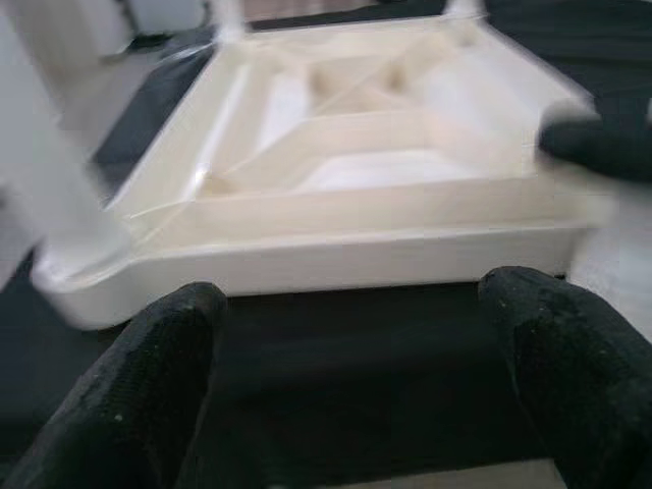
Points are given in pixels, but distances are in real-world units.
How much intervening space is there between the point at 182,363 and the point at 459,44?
1.397ft

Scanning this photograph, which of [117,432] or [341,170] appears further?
[341,170]

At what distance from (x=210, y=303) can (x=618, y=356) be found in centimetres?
7.3

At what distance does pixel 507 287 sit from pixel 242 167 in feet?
0.653

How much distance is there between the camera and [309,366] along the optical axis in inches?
7.99

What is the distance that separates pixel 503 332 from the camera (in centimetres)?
8.5

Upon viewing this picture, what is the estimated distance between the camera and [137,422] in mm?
61

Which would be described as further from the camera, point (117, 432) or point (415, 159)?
point (415, 159)

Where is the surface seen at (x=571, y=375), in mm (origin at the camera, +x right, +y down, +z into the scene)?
(40, 21, 66)

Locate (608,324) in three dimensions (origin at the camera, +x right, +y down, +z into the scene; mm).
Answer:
(46, 13, 66)

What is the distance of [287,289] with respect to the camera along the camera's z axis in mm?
225

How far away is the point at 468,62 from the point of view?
36.7 centimetres

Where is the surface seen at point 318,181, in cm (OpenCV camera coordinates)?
(-0.6, -4.2, 28.1)

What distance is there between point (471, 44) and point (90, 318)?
40.3 centimetres

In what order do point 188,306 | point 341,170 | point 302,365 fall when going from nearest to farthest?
point 188,306
point 302,365
point 341,170

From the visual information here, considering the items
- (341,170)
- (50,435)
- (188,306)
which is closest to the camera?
(50,435)

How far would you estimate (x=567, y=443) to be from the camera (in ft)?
0.220

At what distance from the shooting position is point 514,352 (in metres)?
0.081

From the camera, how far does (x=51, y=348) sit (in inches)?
8.28

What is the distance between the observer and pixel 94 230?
0.198 m

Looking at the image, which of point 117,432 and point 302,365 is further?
point 302,365
